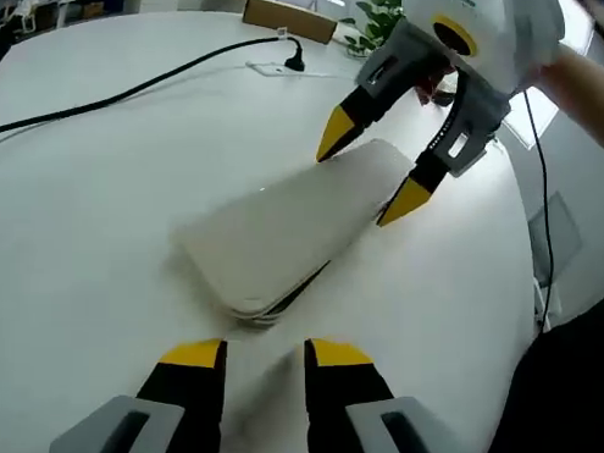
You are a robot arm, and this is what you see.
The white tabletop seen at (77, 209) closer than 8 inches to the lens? yep
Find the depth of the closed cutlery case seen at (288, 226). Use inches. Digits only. 5.8
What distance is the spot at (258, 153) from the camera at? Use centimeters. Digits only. 21.5
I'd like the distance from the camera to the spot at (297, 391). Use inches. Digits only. 4.5
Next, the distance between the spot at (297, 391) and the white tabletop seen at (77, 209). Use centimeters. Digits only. 17.4
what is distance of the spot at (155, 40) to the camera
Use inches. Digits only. 12.8
